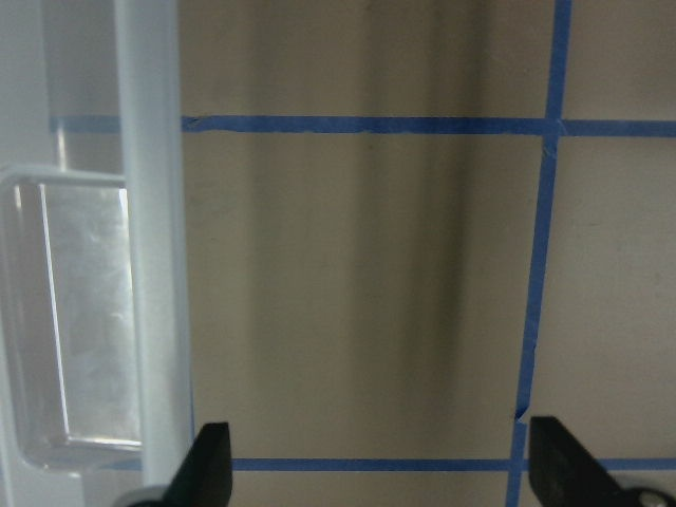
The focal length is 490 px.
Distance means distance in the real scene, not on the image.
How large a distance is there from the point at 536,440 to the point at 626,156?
0.237m

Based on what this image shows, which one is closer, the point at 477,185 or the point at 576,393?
the point at 477,185

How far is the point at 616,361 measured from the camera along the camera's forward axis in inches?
13.41

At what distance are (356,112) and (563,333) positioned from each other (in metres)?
0.203

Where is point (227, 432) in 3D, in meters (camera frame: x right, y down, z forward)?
(-0.033, 0.052, 0.143)

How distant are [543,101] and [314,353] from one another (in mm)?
218

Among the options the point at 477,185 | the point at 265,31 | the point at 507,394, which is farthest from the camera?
the point at 507,394

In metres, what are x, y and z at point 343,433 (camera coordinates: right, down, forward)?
(0.003, 0.129, 0.353)

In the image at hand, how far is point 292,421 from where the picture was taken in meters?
0.351

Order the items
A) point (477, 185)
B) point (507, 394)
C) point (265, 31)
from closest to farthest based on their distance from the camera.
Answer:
point (265, 31) < point (477, 185) < point (507, 394)

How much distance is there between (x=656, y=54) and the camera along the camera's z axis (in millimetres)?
292

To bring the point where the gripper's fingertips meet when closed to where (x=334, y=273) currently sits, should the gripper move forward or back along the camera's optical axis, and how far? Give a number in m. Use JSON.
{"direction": "forward", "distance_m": 0.164}

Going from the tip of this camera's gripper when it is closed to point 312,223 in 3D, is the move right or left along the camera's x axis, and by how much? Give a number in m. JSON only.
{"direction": "left", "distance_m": 0.030}

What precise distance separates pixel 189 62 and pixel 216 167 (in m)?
0.063

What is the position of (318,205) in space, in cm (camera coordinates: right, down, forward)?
(-1.4, -3.1, 31.3)

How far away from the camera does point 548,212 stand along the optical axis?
1.034 ft

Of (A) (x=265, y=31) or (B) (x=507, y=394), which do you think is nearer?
(A) (x=265, y=31)

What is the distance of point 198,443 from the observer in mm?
131

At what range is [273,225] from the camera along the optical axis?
0.316 meters

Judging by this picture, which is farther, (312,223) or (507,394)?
(507,394)

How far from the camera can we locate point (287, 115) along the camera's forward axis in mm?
300

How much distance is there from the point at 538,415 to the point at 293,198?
0.760ft

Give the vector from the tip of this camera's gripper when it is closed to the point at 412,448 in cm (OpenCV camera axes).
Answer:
(4.1, 8.4, 19.6)

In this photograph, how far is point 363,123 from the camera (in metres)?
0.301

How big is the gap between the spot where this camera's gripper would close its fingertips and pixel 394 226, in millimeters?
175

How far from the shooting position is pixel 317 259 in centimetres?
32.2

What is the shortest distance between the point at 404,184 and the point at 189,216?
0.453 feet
